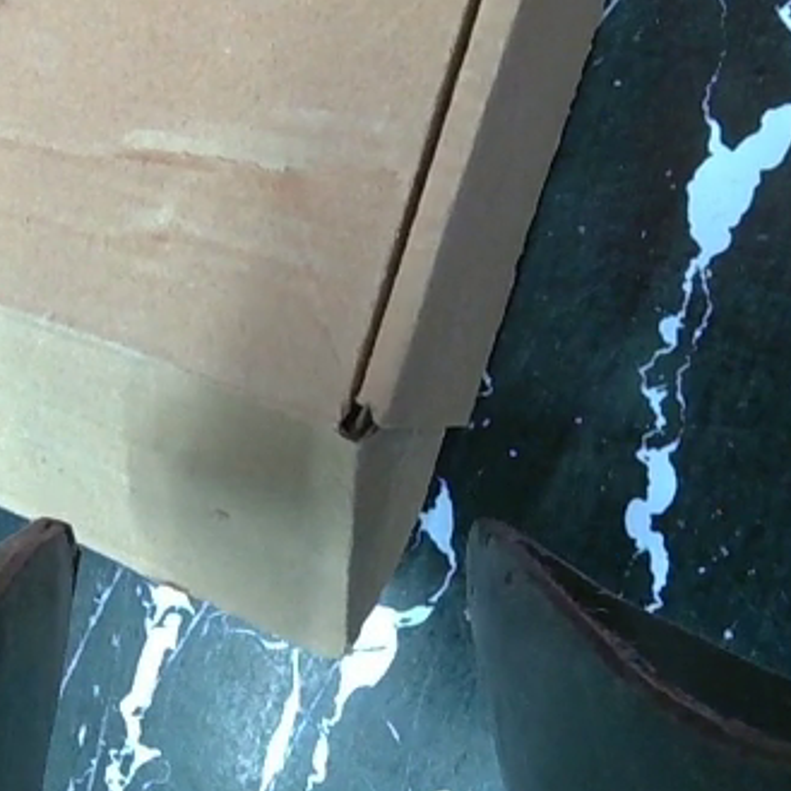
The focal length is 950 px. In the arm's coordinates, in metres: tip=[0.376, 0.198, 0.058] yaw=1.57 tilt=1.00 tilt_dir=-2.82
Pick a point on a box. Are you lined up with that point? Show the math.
Box: pixel (111, 167)
Where the gripper would land if it went straight down: (280, 549)
Error right in the picture ≈ -0.023 m
Error up in the picture ≈ 0.062 m
Picture right, in the arm's axes = (cos(yaw), sin(yaw)) = (cos(1.57), sin(1.57)) = (0.001, 1.000)
Picture up, in the arm's axes = (-sin(yaw), cos(yaw)) = (-1.000, 0.001)
Move = error right × picture right + error up × picture up = -0.023 × (0.001, 1.000) + 0.062 × (-1.000, 0.001) = (-0.062, -0.023) m
New position = tip + move = (0.376, 0.198) + (-0.062, -0.023) = (0.314, 0.175) m
Distance to move = √((-0.062)² + (-0.023)²) = 0.066 m
Lined up (within 0.02 m)? 0.066 ≥ 0.02, so no
